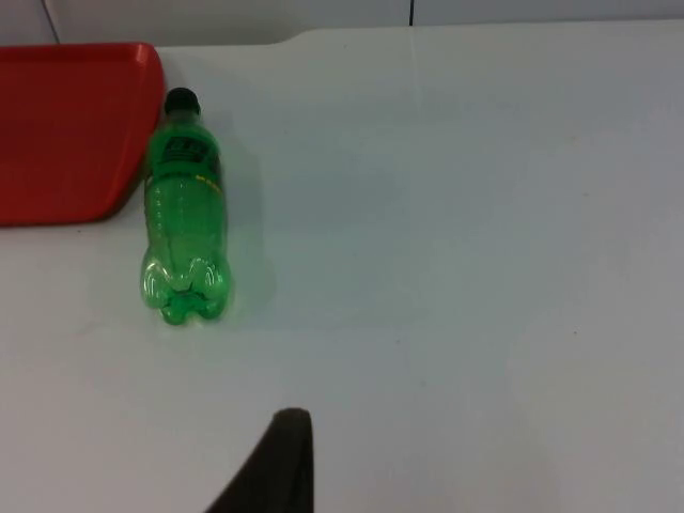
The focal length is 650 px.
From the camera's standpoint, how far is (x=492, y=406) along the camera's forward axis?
0.429 meters

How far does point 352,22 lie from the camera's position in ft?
2.376

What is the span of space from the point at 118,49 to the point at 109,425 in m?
0.426

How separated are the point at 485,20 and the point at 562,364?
0.442 meters

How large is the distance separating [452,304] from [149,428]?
0.229 m

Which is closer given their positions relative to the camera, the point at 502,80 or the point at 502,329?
the point at 502,329

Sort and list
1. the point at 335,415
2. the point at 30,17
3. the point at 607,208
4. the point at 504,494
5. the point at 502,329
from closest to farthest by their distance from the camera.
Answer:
the point at 504,494 → the point at 335,415 → the point at 502,329 → the point at 607,208 → the point at 30,17

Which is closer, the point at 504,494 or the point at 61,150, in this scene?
the point at 504,494

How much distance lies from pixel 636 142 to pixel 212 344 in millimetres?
420

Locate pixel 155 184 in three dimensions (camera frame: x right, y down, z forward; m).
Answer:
(-0.139, -0.068, 0.489)

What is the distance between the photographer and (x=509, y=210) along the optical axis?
0.545 m

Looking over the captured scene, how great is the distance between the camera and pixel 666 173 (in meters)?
0.570

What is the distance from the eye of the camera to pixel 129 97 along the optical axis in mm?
645

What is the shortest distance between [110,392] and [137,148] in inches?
9.52

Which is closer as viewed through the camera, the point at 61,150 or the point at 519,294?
the point at 519,294

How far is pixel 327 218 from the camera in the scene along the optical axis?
54.1 centimetres

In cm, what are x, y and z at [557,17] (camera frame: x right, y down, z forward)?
(24.0, -28.6, 73.0)

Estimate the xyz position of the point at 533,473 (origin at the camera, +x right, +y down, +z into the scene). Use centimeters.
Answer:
(11.7, 12.1, 40.0)

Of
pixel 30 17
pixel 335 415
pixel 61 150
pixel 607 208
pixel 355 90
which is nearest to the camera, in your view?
pixel 335 415

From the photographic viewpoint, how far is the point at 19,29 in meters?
0.721

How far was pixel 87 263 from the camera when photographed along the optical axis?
51.4cm

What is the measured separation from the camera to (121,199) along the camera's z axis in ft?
1.799

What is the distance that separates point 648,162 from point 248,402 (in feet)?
1.332
